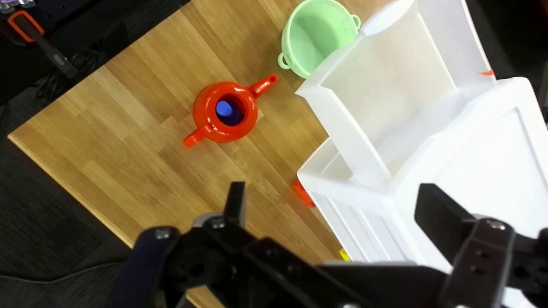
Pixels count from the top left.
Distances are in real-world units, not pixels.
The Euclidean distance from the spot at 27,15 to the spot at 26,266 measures 105 centimeters.
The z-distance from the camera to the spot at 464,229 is 12 centimeters.
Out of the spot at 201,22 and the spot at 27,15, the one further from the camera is the spot at 201,22.
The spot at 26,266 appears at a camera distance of 113 centimeters.
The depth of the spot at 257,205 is 64 centimeters.
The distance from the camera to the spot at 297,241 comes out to 68 centimeters.
